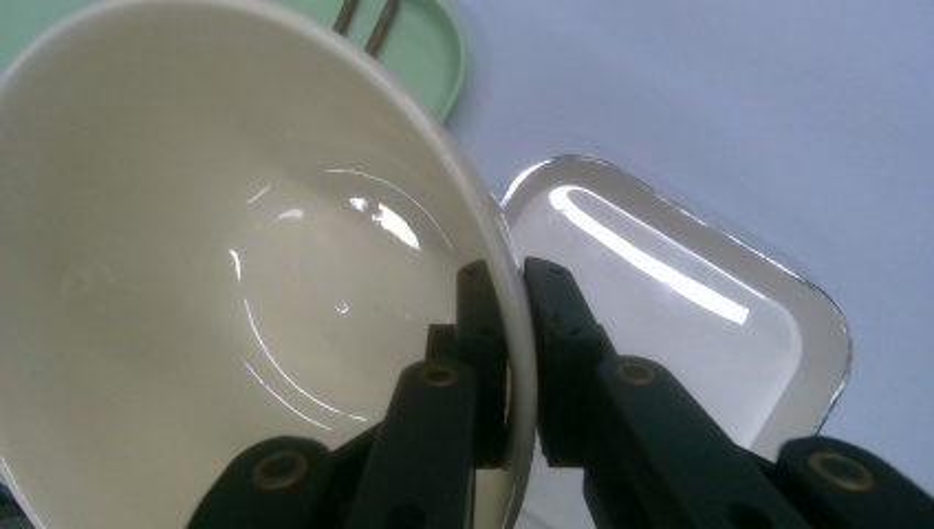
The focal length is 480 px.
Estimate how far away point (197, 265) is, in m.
0.171
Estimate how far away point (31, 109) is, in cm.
11.3
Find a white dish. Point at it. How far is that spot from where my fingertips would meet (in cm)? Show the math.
Where the fingertips would meet: pixel (503, 292), depth ≈ 11.2 cm
White dish: pixel (701, 307), depth ≈ 20.7 cm
Forward = object depth − fingertip depth = 20.7 − 11.2 = 9.5 cm
Right of the fingertips ≈ 9.4 cm
Down from the fingertips ≈ 1.2 cm
Distance = √(forward² + right² + down²) = √(9.5² + 9.4² + 1.2²) = 13.4 cm
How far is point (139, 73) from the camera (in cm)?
11.3
